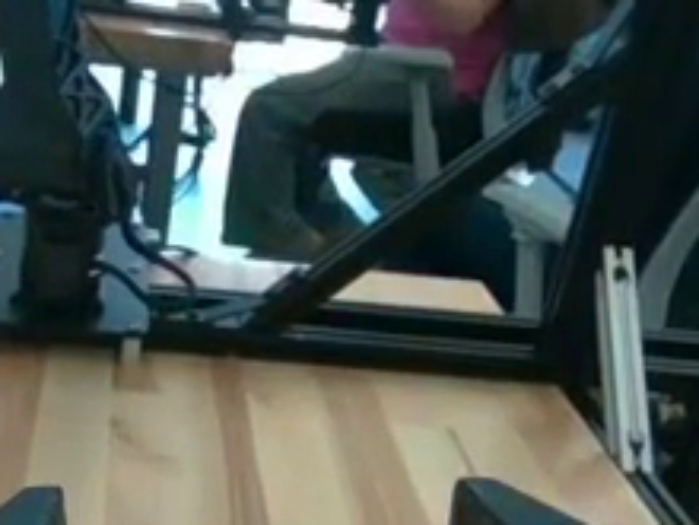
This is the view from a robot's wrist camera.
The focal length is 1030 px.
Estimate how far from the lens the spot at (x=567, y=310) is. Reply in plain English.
Estimated at 76.7cm.
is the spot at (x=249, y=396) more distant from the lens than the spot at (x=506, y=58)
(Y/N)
N
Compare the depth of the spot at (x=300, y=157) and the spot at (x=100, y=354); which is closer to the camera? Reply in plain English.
That would be the spot at (x=100, y=354).
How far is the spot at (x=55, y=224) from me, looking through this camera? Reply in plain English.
66.5cm from the camera.
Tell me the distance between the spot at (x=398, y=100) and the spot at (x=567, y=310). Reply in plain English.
Estimated: 207.1cm.
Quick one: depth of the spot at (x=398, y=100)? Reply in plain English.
278.8cm or so.
